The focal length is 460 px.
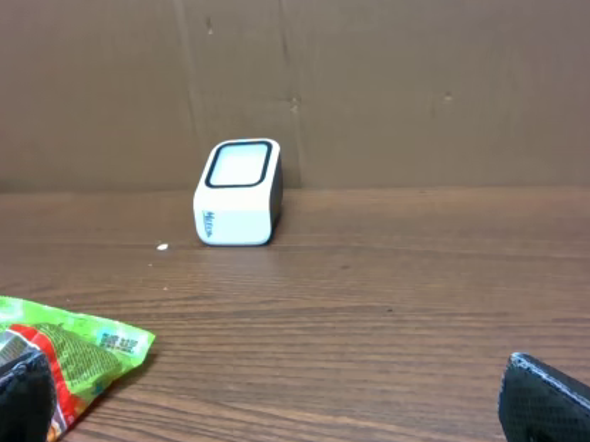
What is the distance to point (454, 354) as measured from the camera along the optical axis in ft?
1.154

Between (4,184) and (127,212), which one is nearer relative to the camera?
(127,212)

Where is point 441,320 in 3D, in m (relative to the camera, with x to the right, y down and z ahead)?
(0.120, 0.081, 0.385)

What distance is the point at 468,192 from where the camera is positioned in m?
0.592

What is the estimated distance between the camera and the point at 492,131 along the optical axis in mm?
570

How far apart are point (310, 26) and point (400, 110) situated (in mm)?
153

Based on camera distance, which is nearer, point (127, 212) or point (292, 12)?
point (292, 12)

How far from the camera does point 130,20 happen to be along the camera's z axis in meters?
0.613

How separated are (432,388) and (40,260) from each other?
47.3 centimetres

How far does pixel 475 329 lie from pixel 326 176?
1.081 feet

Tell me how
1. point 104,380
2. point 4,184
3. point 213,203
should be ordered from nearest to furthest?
point 104,380 → point 213,203 → point 4,184

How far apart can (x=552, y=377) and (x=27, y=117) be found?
0.832 metres

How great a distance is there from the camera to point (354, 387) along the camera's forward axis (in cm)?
33.3

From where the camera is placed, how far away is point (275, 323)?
1.325 ft

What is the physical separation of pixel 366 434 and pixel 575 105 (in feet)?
1.482

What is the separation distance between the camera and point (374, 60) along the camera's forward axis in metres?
0.564

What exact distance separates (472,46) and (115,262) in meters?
0.482

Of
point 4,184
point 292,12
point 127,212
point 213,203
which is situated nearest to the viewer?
point 213,203

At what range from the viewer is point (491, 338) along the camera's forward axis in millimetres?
362

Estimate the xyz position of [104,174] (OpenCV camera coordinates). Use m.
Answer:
(-0.314, -0.078, 0.744)

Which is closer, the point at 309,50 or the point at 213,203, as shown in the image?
the point at 213,203

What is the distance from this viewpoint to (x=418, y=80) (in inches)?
22.16

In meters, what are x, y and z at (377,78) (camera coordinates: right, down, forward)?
(0.102, -0.177, 0.573)
